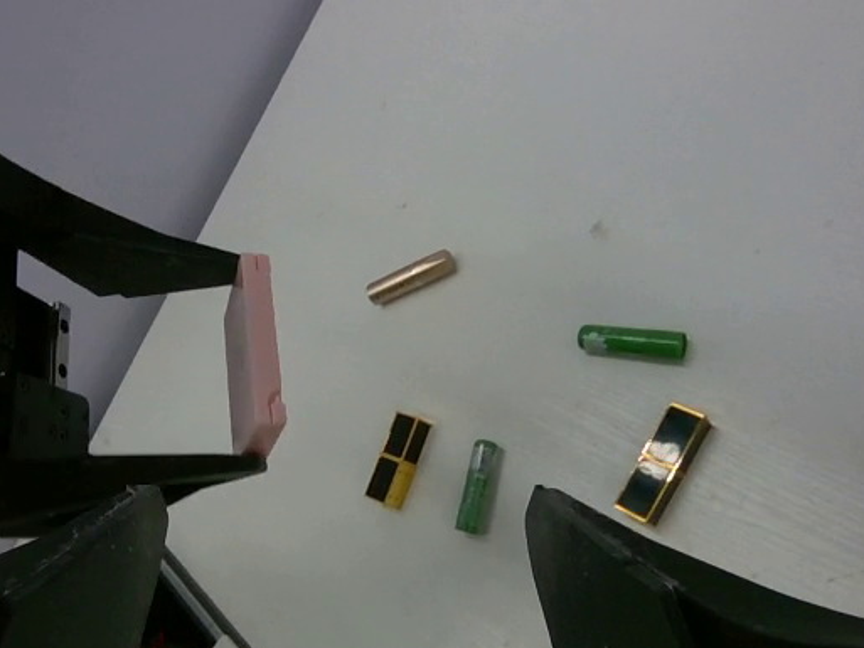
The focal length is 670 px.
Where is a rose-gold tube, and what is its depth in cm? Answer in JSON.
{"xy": [411, 276], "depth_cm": 56.5}
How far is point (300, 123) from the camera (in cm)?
75.1
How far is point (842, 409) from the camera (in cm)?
36.7
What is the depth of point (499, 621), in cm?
45.4
